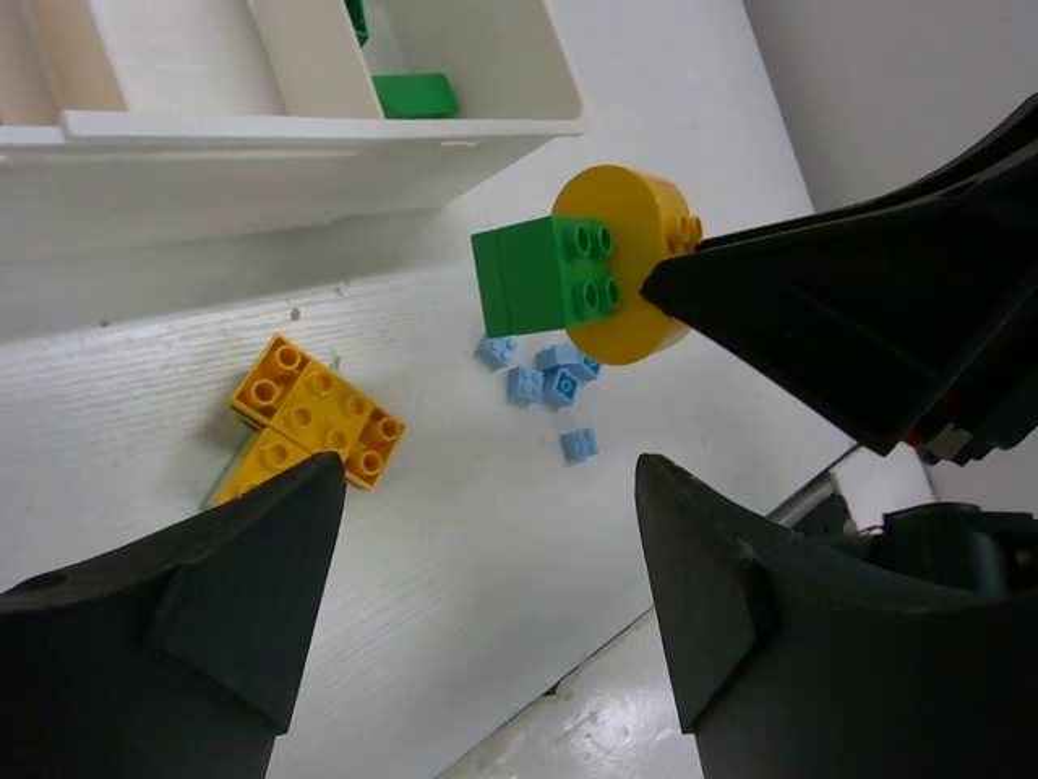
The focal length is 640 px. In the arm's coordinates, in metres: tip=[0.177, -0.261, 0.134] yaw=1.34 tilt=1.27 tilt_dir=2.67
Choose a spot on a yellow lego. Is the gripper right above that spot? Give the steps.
Yellow lego: pixel (654, 228)
Spot straight below the gripper: (301, 521)
Offset right in the picture ≈ 0.051 m
Offset up in the picture ≈ 0.078 m
Picture right, in the arm's axes = (cos(yaw), sin(yaw)) = (cos(1.34), sin(1.34)) = (0.229, 0.973)
Picture up, in the arm's axes = (-sin(yaw), cos(yaw)) = (-0.973, 0.229)
Move = offset right × picture right + offset up × picture up = 0.051 × (0.229, 0.973) + 0.078 × (-0.973, 0.229) = (-0.064, 0.067) m
New position = tip + move = (0.177, -0.261) + (-0.064, 0.067) = (0.113, -0.194) m
Length of the move = √((-0.064)² + 0.067²) = 0.093 m
Lined up (within 0.02 m)? 0.093 ≥ 0.02, so no
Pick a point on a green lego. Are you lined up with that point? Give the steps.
Green lego: pixel (553, 258)
Spot straight below the gripper: (301, 521)
Offset right in the picture ≈ 0.019 m
Offset up in the picture ≈ 0.062 m
Picture right, in the arm's axes = (cos(yaw), sin(yaw)) = (cos(1.34), sin(1.34)) = (0.229, 0.973)
Picture up, in the arm's axes = (-sin(yaw), cos(yaw)) = (-0.973, 0.229)
Move = offset right × picture right + offset up × picture up = 0.019 × (0.229, 0.973) + 0.062 × (-0.973, 0.229) = (-0.056, 0.033) m
New position = tip + move = (0.177, -0.261) + (-0.056, 0.033) = (0.121, -0.228) m
Length of the move = √((-0.056)² + 0.033²) = 0.065 m
Lined up (within 0.02 m)? 0.065 ≥ 0.02, so no
